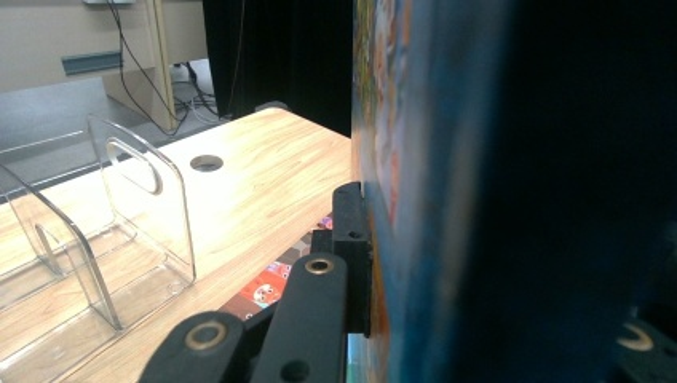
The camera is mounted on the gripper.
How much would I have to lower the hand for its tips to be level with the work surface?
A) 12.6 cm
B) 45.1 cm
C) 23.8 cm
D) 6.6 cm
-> C)
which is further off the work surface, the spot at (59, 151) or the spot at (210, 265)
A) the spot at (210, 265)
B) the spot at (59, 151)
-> B)
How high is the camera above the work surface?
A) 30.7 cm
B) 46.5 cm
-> A)
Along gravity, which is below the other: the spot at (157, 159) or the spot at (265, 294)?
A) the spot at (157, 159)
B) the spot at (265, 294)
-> B)
